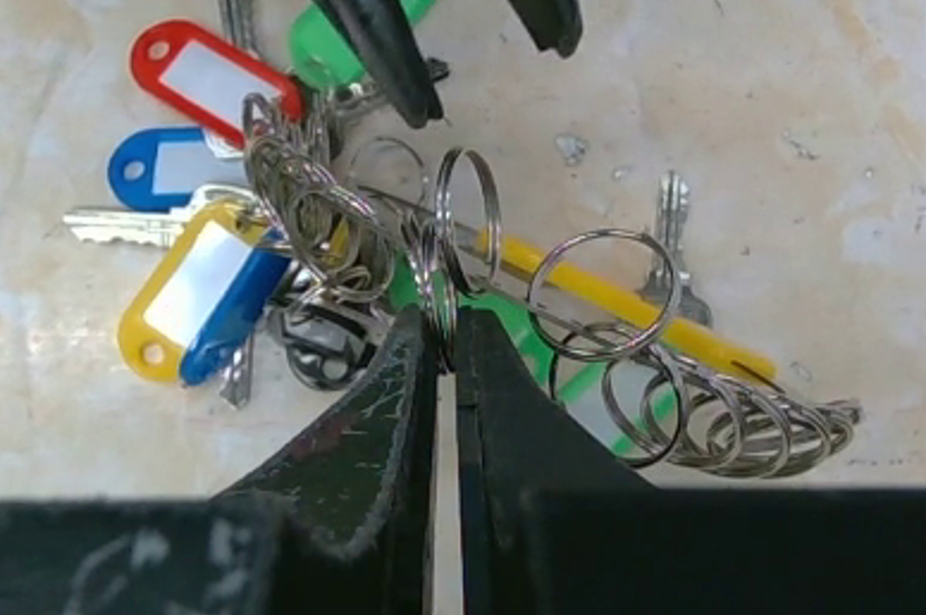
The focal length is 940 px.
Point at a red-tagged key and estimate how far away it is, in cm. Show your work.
Position in the image: (187, 65)
Edge pixels: (194, 118), (236, 48)
Apparent size = sqrt((236 - 194)^2 + (118 - 48)^2) = 82 px
Real size ≈ 2.1 cm
Distance = focal length * real size / apparent size = 940 * 2.1 / 82 = 24.1 cm
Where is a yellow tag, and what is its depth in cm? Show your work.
Position in the image: (187, 284)
Edge pixels: (135, 370), (233, 206)
Apparent size = sqrt((233 - 135)^2 + (370 - 206)^2) = 191 px
Real size ≈ 4.5 cm
Distance = focal length * real size / apparent size = 940 * 4.5 / 191 = 22.1 cm
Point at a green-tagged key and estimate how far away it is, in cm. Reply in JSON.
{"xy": [325, 63], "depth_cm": 24.2}
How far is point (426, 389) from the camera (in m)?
0.11
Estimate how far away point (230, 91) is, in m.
0.24
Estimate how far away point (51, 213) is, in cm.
23.3
